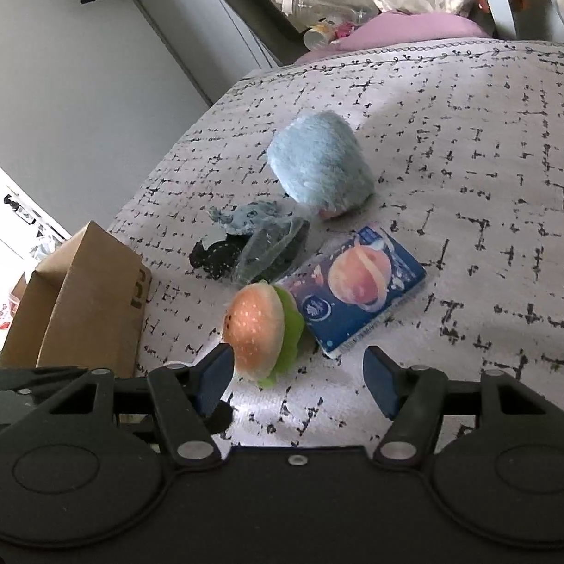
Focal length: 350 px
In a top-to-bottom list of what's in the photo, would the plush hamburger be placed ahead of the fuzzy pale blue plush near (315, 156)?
no
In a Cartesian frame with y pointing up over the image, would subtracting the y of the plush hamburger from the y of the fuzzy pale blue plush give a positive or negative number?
positive
